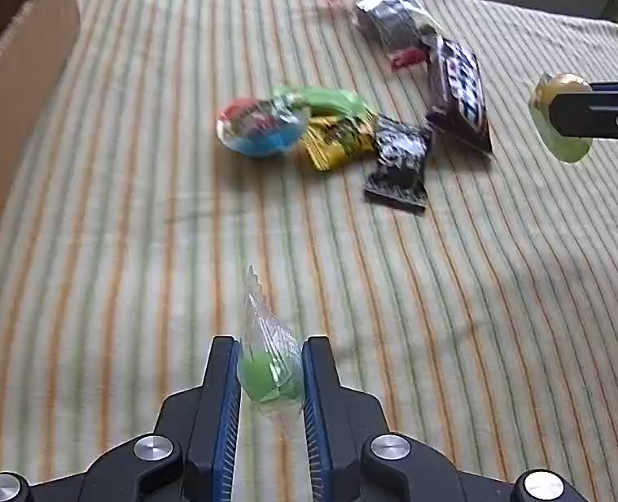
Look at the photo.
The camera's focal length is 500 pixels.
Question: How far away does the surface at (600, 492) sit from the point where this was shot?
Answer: The depth of the surface at (600, 492) is 15.0 centimetres.

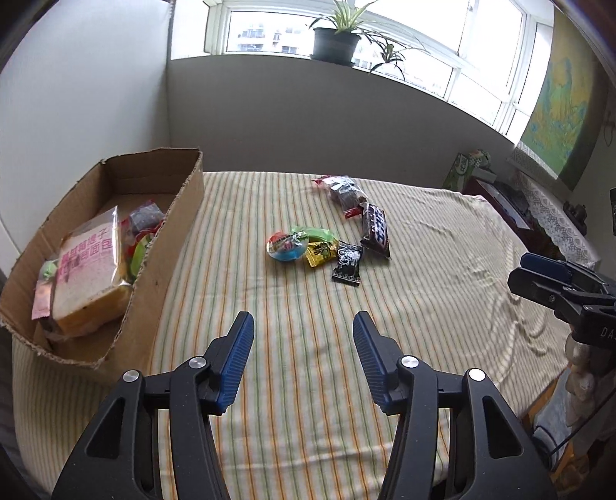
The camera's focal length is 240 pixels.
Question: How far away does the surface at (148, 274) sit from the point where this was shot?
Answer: The depth of the surface at (148, 274) is 13.7 centimetres.

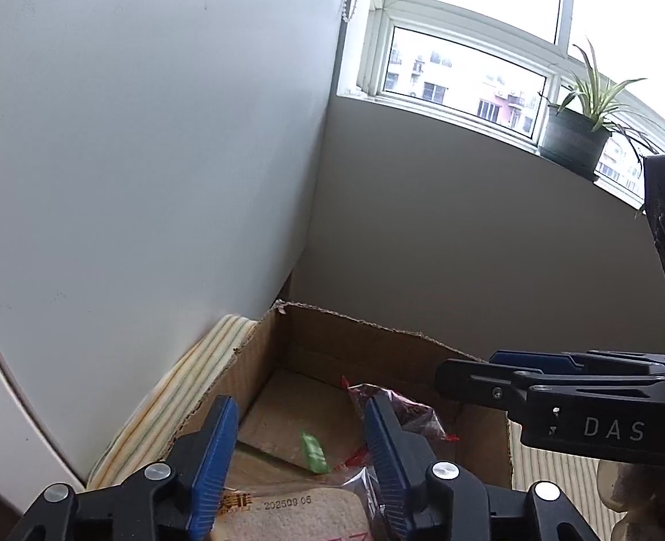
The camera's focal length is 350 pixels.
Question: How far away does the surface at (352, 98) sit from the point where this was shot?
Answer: The depth of the surface at (352, 98) is 59.0 centimetres.

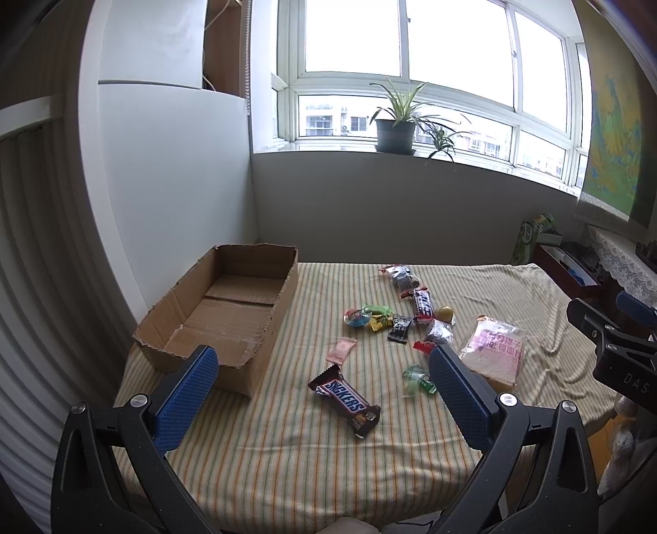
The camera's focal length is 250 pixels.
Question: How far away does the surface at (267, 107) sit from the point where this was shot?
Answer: The depth of the surface at (267, 107) is 85.3 centimetres.

